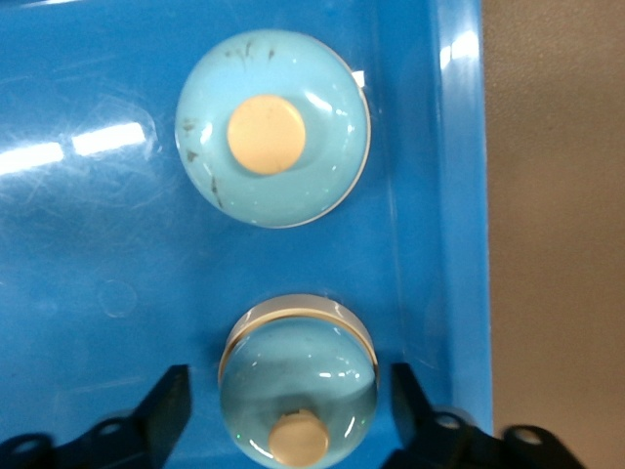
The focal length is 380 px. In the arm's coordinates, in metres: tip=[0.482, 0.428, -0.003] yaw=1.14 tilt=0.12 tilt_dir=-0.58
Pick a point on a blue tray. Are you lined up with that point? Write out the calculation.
Blue tray: at (129, 278)
Where the gripper would land: (289, 373)
Gap right in the image ≈ -0.062 m
Gap up in the image ≈ 0.045 m
Image right, in the arm's axes = (cos(yaw), sin(yaw)) = (cos(1.14), sin(1.14)) = (0.418, 0.909)
Image up, in the arm's axes = (-sin(yaw), cos(yaw)) = (-0.909, 0.418)
Move = gap right * image right + gap up * image up = -0.062 * (0.418, 0.909) + 0.045 * (-0.909, 0.418) = (-0.067, -0.038) m
Goal = tip + move = (0.482, 0.428) + (-0.067, -0.038) = (0.415, 0.390) m
Distance to move = sqrt((-0.067)^2 + (-0.038)^2) = 0.077 m
Lined up (within 0.02 m)? 0.077 >= 0.02, so no
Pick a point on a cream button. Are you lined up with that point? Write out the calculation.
Cream button: at (266, 126)
Where the gripper would land: (289, 373)
Gap right in the image ≈ 0.001 m
Gap up in the image ≈ 0.101 m
Image right, in the arm's axes = (cos(yaw), sin(yaw)) = (cos(1.14), sin(1.14)) = (0.418, 0.909)
Image up, in the arm's axes = (-sin(yaw), cos(yaw)) = (-0.909, 0.418)
Move = gap right * image right + gap up * image up = 0.001 * (0.418, 0.909) + 0.101 * (-0.909, 0.418) = (-0.091, 0.043) m
Goal = tip + move = (0.482, 0.428) + (-0.091, 0.043) = (0.391, 0.471) m
Distance to move = sqrt((-0.091)^2 + 0.043^2) = 0.101 m
Lined up (within 0.02 m)? 0.101 >= 0.02, so no
